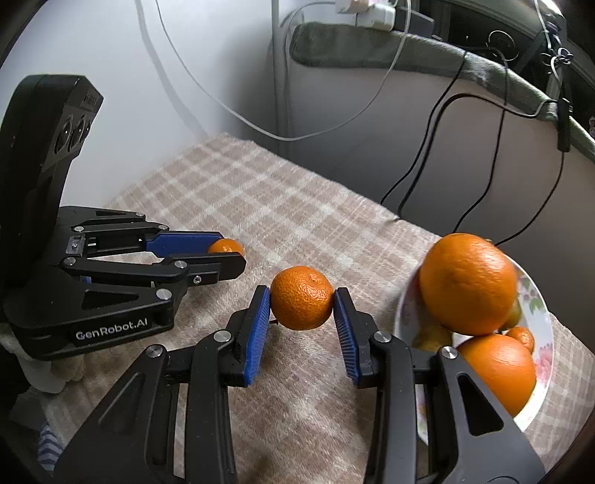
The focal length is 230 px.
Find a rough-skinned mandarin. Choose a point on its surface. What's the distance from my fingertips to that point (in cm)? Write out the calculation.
Where the fingertips would meet: pixel (301, 298), depth ≈ 12.9 cm
Rough-skinned mandarin: pixel (301, 298), depth ≈ 11.2 cm
Ahead = object depth - fingertip depth = 11.2 - 12.9 = -1.7 cm
Right of the fingertips ≈ 0.0 cm
Down from the fingertips ≈ -0.5 cm
Total distance = √(ahead² + right² + down²) = √((-1.7)² + 0.0² + (-0.5)²) = 1.8 cm
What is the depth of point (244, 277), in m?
0.182
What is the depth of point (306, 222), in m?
0.220
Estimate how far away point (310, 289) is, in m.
0.114
